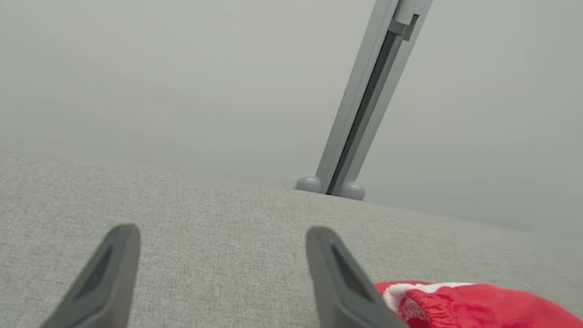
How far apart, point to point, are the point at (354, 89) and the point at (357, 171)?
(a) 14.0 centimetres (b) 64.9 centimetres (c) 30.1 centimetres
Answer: (a)
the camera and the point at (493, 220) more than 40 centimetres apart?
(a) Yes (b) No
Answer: (a)
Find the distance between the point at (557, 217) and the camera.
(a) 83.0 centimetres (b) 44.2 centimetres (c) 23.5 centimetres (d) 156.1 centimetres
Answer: (a)
